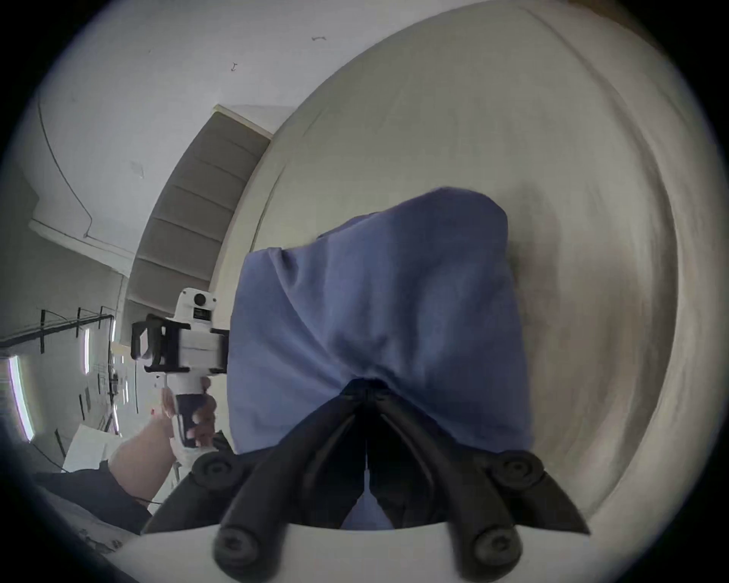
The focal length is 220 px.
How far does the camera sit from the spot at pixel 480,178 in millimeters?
99
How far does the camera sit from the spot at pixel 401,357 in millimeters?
97
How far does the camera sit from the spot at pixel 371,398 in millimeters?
87
